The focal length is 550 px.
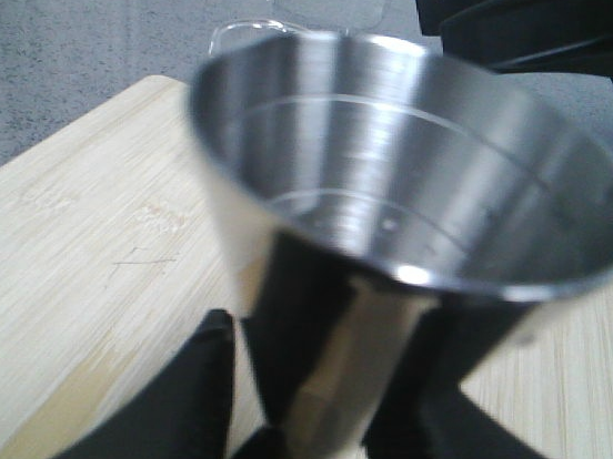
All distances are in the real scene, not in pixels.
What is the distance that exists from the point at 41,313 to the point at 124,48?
0.773 ft

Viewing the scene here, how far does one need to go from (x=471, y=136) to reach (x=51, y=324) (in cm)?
14.2

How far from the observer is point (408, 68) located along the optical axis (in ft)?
0.22

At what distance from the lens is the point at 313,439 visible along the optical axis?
9.0 centimetres

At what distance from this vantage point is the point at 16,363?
15.5 cm

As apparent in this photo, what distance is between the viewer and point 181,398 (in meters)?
0.08

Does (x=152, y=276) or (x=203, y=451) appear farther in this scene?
(x=152, y=276)

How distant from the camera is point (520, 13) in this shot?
0.20 meters

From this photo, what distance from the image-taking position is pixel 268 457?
10.6 cm

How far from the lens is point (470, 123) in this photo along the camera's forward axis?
7.0cm

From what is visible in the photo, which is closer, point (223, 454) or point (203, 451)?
point (203, 451)

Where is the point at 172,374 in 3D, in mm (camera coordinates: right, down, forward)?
(-21, 22, 86)

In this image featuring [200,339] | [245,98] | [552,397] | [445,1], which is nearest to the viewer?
[245,98]

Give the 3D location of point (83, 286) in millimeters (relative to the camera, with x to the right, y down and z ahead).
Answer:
(-72, 18, 179)

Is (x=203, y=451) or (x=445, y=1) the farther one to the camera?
(x=445, y=1)

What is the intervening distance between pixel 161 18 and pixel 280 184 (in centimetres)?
37.4

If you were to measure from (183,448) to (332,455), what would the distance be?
0.04m

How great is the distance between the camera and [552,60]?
0.20 meters

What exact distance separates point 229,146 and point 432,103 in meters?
0.03

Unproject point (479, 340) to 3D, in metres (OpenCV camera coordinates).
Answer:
(0.015, 0.010, 0.049)

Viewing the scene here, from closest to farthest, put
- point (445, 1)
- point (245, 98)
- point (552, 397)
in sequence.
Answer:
point (245, 98) < point (552, 397) < point (445, 1)

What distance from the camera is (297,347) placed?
2.77 inches

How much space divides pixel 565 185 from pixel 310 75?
32 mm
